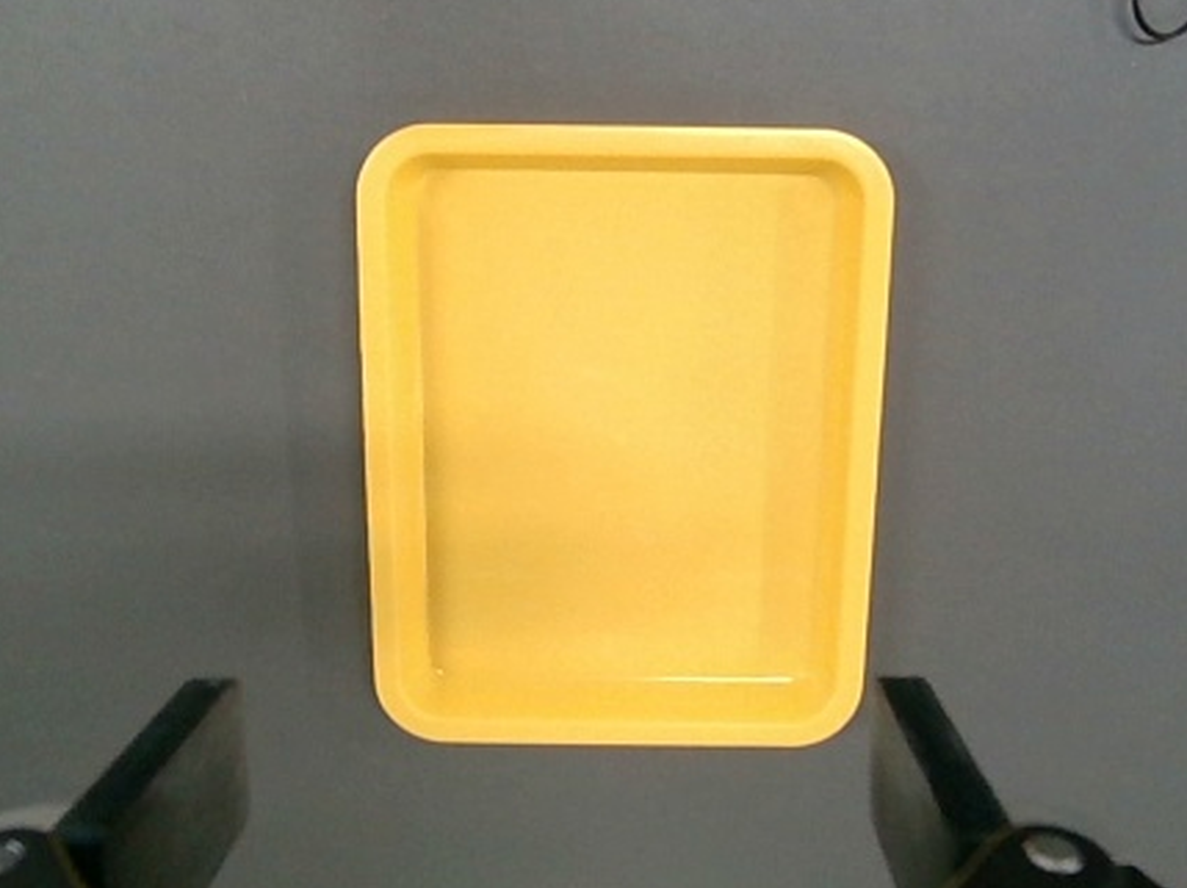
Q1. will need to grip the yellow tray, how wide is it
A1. Looks like 26.3 centimetres.

